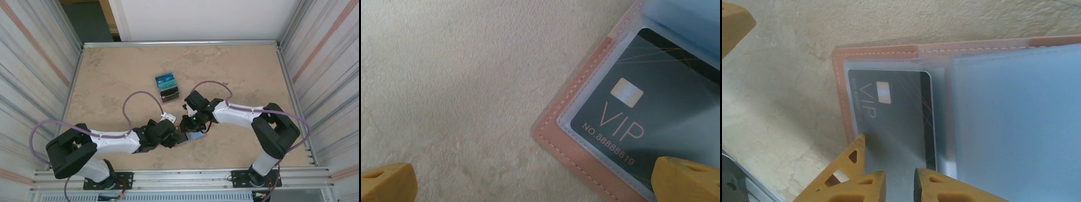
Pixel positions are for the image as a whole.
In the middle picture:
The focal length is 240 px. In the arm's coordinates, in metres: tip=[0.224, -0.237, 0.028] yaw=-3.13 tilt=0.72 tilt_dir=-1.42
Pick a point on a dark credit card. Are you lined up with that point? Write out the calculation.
Dark credit card: at (667, 103)
Going straight down, the gripper lands at: (535, 167)
Offset right in the image ≈ 0.056 m
Offset up in the image ≈ 0.026 m
Image right, in the arm's axes = (cos(yaw), sin(yaw)) = (cos(-3.13), sin(-3.13)) = (-1.000, -0.012)
Image up, in the arm's axes = (-sin(yaw), cos(yaw)) = (0.012, -1.000)
Move = offset right * image right + offset up * image up = 0.056 * (-1.000, -0.012) + 0.026 * (0.012, -1.000) = (-0.056, -0.027) m
New position = tip + move = (0.224, -0.237) + (-0.056, -0.027) = (0.168, -0.264) m
Length of the move = sqrt((-0.056)^2 + (-0.027)^2) = 0.062 m
Lined up (within 0.02 m)? 0.062 >= 0.02, so no
